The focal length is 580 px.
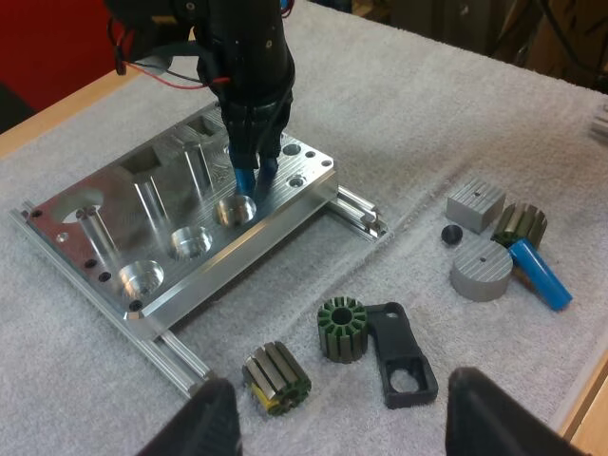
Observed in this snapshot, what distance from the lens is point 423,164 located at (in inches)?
24.27

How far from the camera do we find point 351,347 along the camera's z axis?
444 mm

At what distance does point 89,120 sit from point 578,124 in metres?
0.575

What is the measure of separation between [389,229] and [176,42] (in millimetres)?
256

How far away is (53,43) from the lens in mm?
1043

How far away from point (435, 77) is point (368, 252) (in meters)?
0.303

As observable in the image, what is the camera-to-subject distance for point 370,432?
1.378 ft

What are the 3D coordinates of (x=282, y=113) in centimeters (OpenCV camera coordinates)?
(-2.7, -10.2, 47.2)

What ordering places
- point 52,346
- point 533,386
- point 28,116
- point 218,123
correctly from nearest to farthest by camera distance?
1. point 533,386
2. point 52,346
3. point 218,123
4. point 28,116

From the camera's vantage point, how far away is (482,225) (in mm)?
531

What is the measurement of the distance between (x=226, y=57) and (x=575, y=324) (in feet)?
1.119

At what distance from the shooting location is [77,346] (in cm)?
49.3

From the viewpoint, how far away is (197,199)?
0.526 metres

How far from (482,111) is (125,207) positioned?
16.13 inches

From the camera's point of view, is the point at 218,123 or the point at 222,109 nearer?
the point at 222,109

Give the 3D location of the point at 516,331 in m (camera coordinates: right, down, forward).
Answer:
(0.161, 0.074, 0.469)

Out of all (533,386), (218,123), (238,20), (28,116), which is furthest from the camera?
(28,116)

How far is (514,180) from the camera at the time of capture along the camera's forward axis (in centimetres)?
58.9

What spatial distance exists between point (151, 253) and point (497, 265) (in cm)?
28.8

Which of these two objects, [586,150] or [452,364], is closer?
[452,364]

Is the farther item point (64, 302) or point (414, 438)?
point (64, 302)

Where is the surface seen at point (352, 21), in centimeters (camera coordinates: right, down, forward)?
(5.3, -31.5, 84.1)

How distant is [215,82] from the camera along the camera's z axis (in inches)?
16.87
